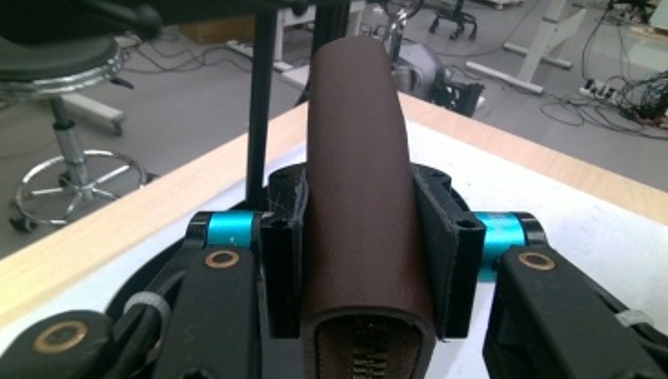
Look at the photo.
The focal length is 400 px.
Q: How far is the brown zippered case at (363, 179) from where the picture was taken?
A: Roughly 10.0 centimetres
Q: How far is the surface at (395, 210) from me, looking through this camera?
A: Roughly 9.6 centimetres
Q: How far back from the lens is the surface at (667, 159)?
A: Roughly 219.7 centimetres
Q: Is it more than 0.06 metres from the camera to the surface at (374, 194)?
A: Yes
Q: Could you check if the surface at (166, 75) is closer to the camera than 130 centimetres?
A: No
